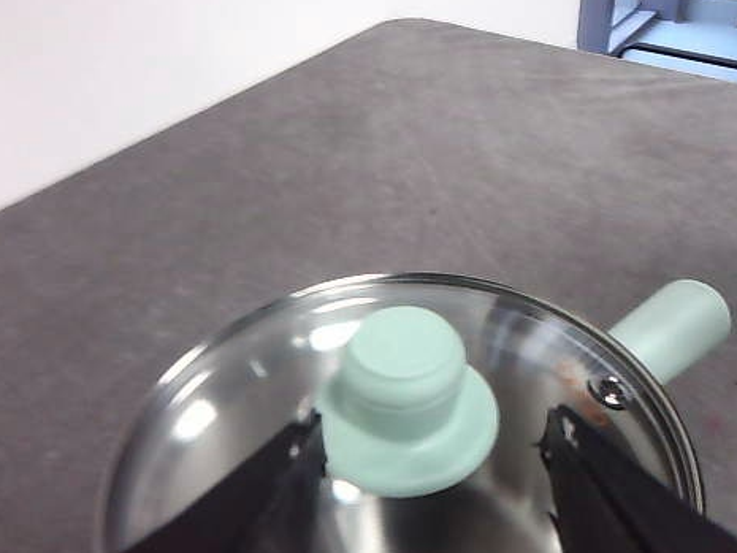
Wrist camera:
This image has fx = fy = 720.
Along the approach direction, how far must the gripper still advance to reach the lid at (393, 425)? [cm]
3.5cm along the approach axis.
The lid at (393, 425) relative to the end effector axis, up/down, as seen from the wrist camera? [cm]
2.7cm down relative to the gripper axis.
